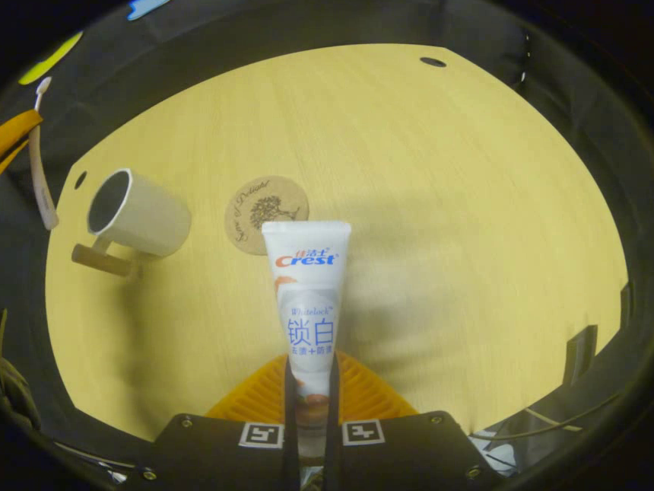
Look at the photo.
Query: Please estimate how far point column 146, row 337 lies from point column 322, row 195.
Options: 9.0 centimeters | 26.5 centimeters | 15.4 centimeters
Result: 26.5 centimeters
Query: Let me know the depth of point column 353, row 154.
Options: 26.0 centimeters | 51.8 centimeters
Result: 26.0 centimeters
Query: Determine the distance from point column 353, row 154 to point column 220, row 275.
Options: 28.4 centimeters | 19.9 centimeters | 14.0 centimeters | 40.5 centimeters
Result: 19.9 centimeters
